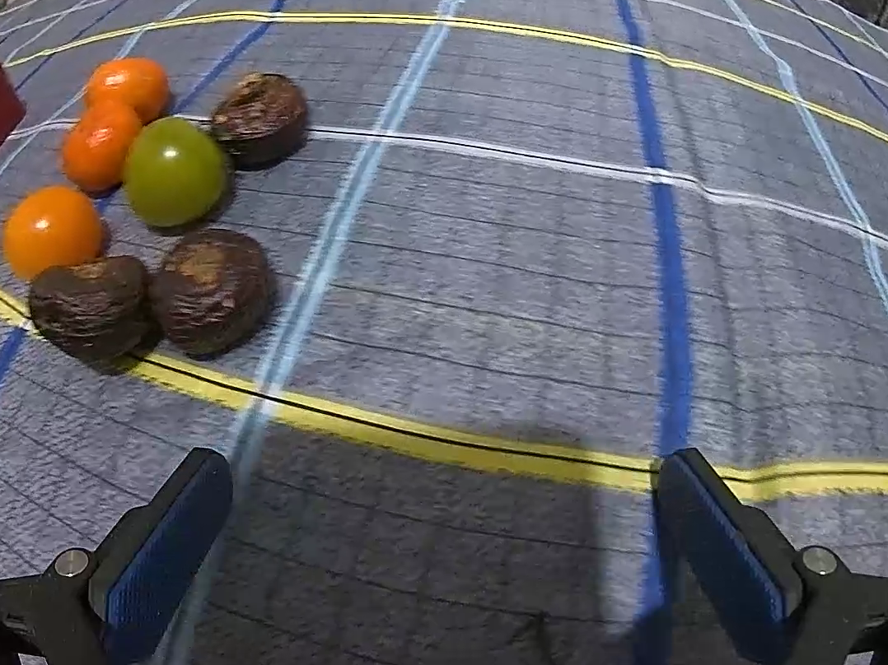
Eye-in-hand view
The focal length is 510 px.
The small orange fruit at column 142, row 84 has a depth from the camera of 18 cm.
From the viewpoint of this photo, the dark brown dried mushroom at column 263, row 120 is 16 cm away.
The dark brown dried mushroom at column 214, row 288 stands 2 cm high.
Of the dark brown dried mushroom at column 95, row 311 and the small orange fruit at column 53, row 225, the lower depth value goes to the dark brown dried mushroom.
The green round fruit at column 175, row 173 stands 3 cm high.
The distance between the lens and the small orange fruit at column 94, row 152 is 15 cm.
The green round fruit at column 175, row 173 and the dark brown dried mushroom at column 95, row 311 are 5 cm apart.
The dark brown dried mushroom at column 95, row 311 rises 3 cm from the work surface.
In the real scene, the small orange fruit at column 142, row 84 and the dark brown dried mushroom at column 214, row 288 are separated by 13 cm, point to point.
